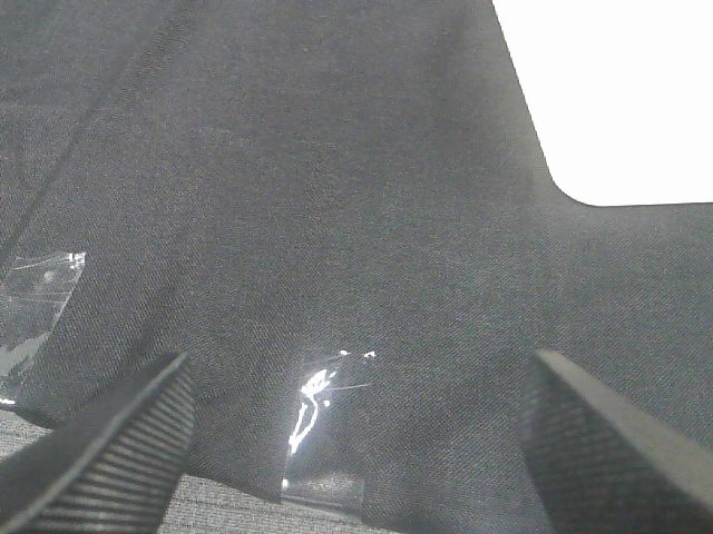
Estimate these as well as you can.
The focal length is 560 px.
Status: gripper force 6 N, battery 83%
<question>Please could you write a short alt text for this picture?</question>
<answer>Dark cloth with clear tape and a white object</answer>
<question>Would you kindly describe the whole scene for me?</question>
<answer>A dark grey fabric covers most of the view, with pieces of shiny clear tape along its lower edge. A bright white object with a rounded corner sits at the upper right, and blurry ridged gripper fingers show at the bottom left and right.</answer>
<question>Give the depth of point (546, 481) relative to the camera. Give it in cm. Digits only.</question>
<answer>11.1</answer>
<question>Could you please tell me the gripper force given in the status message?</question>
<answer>The gripper force is 6 N.</answer>
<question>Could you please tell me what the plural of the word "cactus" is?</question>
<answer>The plural of "cactus" can be "cacti" or "cactuses".</answer>
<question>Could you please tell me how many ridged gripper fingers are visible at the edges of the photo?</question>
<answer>There are two ridged gripper fingers visible.</answer>
